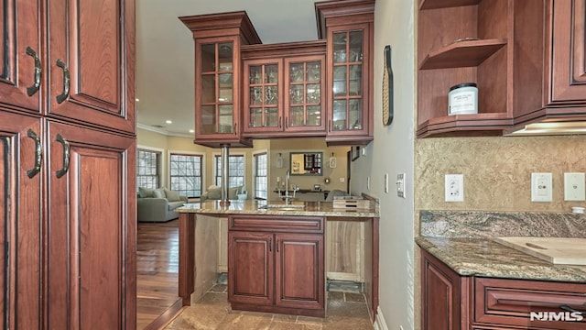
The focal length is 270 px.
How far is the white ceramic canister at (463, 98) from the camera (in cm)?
110.5
